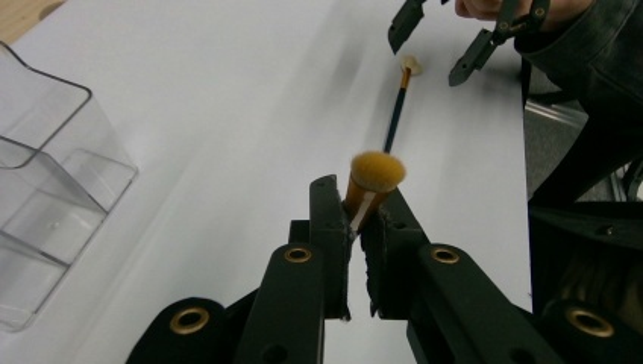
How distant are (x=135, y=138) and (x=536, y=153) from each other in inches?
56.78

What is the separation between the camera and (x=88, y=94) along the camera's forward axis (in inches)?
7.37

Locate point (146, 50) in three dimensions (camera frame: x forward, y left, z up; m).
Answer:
(0.328, 0.176, 0.132)

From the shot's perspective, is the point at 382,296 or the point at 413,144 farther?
the point at 413,144

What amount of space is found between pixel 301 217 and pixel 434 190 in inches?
4.91

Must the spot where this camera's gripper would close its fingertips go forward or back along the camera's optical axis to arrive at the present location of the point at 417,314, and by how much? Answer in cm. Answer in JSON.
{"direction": "back", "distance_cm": 4.3}

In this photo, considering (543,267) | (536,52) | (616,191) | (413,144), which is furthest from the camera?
(616,191)

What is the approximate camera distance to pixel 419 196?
29.1 centimetres

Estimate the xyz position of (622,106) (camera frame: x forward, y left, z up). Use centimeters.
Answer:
(35.7, -32.8, 8.2)

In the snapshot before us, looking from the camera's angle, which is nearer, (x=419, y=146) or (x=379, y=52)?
(x=419, y=146)

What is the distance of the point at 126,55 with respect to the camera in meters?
0.322

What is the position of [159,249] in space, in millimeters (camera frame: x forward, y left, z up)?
(235, 116, -48)

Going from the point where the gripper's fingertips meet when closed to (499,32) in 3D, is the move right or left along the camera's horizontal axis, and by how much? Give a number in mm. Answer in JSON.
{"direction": "right", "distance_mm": 118}

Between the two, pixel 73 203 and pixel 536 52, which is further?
pixel 536 52

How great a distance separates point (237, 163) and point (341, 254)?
0.720 feet

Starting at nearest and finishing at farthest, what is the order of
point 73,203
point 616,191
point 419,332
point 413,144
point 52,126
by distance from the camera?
1. point 419,332
2. point 73,203
3. point 52,126
4. point 413,144
5. point 616,191

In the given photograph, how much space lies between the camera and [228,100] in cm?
31.2

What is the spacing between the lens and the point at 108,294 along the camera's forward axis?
0.216 meters

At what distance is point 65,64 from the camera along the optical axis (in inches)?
12.04

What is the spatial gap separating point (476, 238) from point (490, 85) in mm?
203

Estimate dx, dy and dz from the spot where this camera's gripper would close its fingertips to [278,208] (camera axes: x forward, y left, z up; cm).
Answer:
(15.1, 4.4, -1.4)

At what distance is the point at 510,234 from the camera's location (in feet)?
0.939

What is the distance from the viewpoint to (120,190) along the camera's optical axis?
247mm

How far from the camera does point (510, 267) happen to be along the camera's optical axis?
0.886 feet

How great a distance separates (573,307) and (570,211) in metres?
0.480

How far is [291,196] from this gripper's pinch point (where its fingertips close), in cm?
16.2

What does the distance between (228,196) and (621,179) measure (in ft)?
5.640
